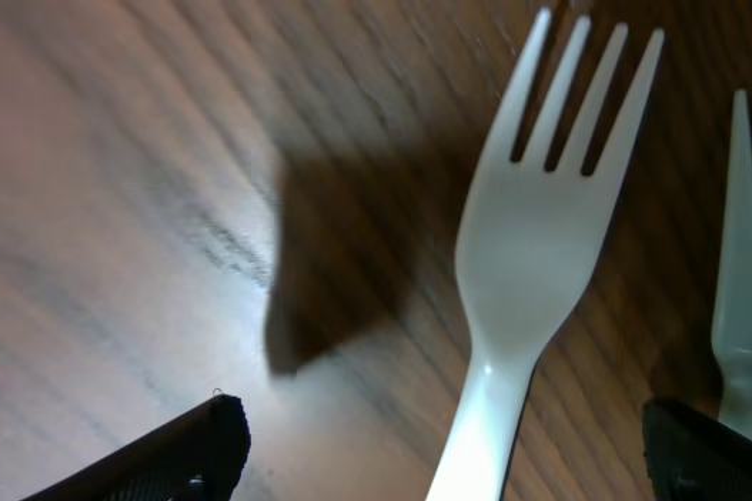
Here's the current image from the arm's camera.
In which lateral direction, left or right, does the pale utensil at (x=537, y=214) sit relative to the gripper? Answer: Right
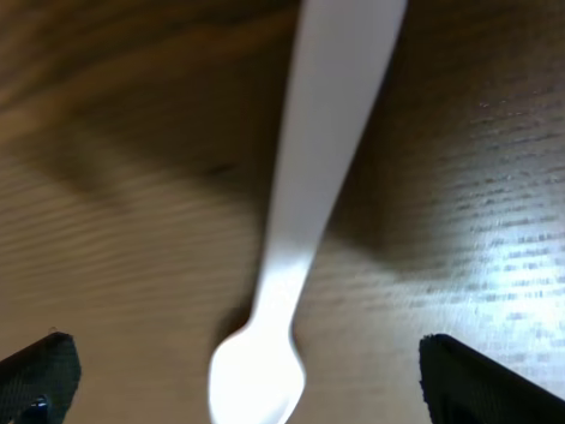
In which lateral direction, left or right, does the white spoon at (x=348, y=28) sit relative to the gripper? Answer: Right
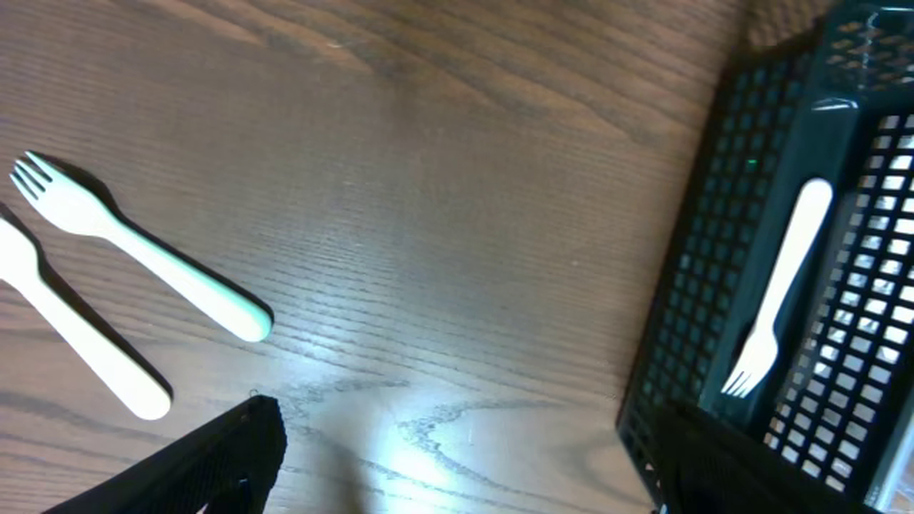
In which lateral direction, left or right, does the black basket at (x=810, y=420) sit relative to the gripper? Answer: Right
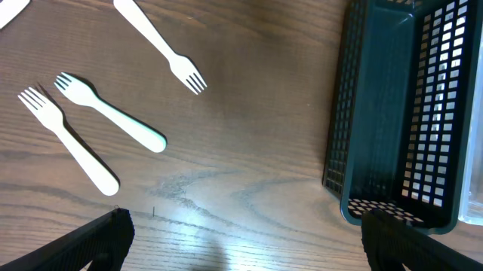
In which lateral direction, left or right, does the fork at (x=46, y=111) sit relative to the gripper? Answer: Left
